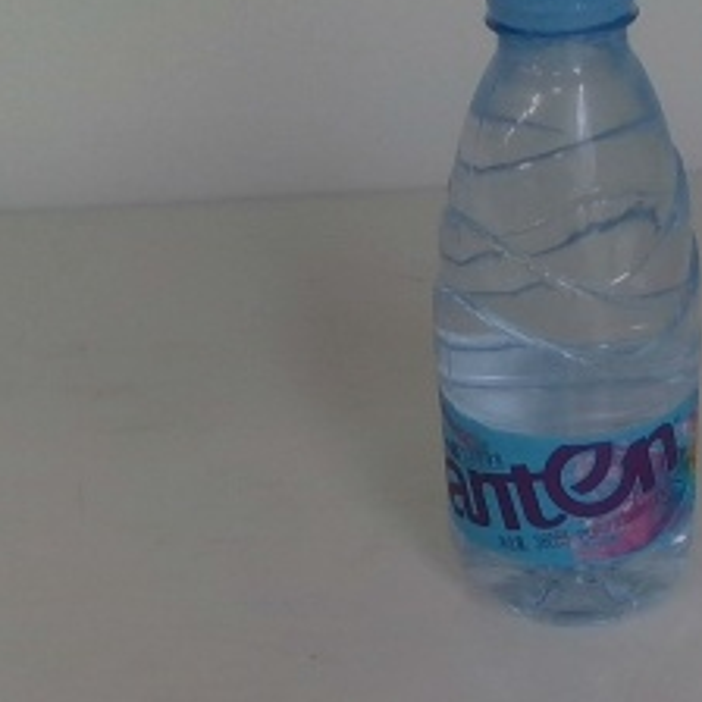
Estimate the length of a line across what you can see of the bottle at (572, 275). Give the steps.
Physical size ≈ 5.9 cm
Edges: (440, 275), (697, 275)
Size in the image = 697 − 440 = 257 px
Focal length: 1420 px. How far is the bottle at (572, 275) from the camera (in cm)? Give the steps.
Distance = focal length × physical size ÷ size in the image = 1420 × 5.9 ÷ 257 = 32.6 cm
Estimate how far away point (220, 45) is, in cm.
60.1
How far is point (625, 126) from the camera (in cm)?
29.7
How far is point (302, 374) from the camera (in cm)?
49.5
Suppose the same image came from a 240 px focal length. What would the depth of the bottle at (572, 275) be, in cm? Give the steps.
Distance = focal length × physical size ÷ size in the image = 240 × 5.9 ÷ 257 = 5.5 cm
